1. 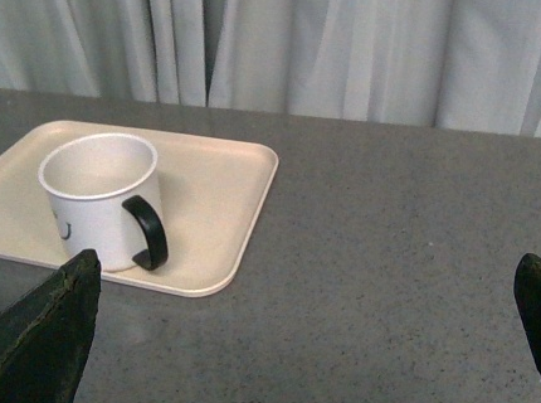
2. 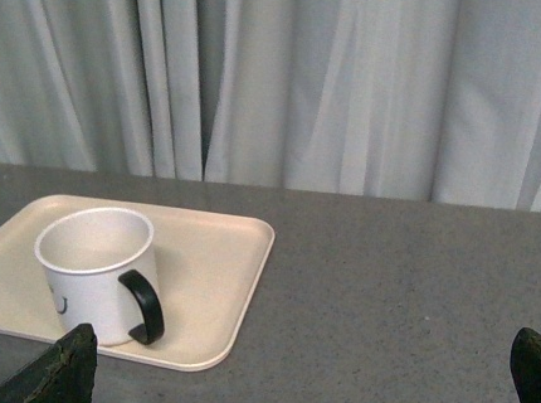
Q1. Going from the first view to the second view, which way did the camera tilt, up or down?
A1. up

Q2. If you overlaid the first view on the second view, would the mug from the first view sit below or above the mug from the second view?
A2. above

